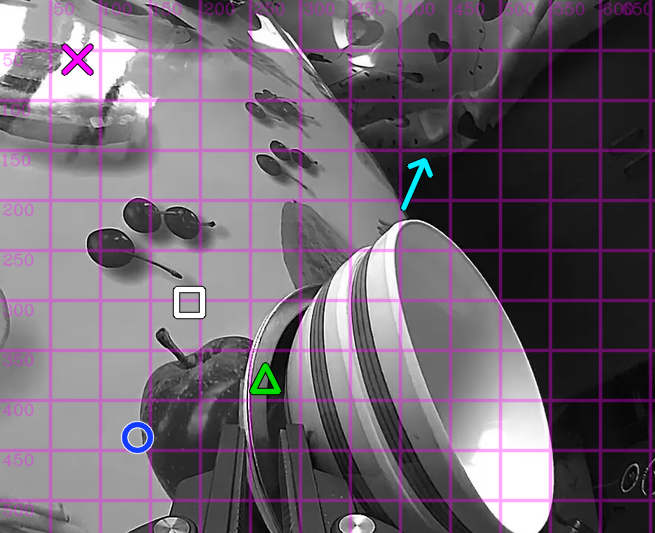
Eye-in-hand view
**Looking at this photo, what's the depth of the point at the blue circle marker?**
13.0 centimeters

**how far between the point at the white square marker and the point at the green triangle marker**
6.5 centimeters

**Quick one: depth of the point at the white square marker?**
17.7 centimeters

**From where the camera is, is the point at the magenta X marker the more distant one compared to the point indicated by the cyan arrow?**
no

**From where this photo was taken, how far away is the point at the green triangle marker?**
12.7 centimeters

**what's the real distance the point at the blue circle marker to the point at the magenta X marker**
19.9 centimeters

